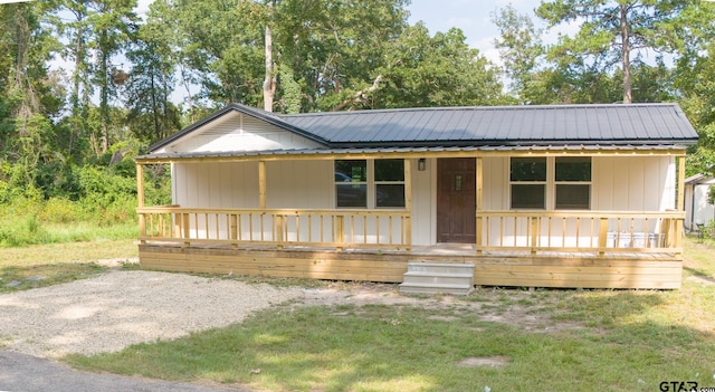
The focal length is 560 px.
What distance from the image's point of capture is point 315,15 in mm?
26047

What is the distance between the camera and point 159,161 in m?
11.4

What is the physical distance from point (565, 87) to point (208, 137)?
2247 cm

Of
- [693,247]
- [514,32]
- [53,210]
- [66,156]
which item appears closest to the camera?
[693,247]

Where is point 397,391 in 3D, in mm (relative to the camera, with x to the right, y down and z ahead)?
(336, 1655, 4738)

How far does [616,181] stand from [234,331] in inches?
298

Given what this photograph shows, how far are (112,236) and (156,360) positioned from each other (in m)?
12.9

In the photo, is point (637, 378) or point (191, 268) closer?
point (637, 378)

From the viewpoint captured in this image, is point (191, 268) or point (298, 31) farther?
point (298, 31)

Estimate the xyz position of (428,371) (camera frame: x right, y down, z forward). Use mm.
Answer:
(669, 1653, 5273)

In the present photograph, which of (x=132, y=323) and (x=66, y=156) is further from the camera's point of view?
(x=66, y=156)

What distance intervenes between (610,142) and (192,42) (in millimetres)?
25801

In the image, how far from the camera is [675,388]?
4789mm

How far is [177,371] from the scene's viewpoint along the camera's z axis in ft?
17.4

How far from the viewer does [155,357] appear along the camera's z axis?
18.8 ft

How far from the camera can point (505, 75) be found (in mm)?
38125

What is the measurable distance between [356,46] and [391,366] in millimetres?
23744

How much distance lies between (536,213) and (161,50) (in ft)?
89.1

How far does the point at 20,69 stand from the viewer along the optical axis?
24.2 meters

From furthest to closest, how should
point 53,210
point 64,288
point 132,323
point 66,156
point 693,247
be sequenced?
point 66,156 → point 53,210 → point 693,247 → point 64,288 → point 132,323

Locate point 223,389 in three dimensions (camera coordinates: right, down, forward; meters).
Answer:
(-1.15, 1.66, 4.82)

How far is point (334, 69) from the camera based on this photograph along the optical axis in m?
29.5

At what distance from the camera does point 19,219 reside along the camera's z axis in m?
17.4
